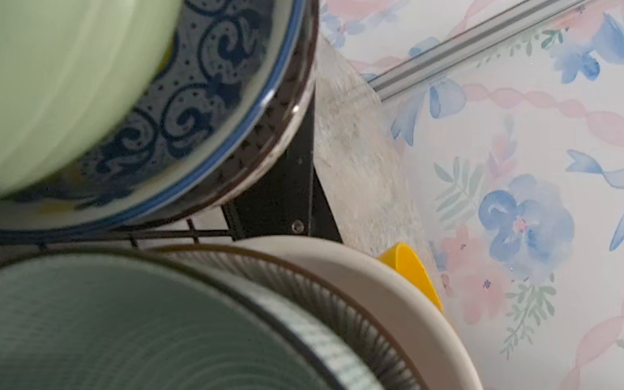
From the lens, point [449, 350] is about 13.4 centimeters away.
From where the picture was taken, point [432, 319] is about 13.6 centimeters away.
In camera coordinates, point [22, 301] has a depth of 10.3 centimeters.
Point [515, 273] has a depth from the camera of 74.0 centimeters.
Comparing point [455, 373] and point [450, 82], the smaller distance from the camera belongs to point [455, 373].
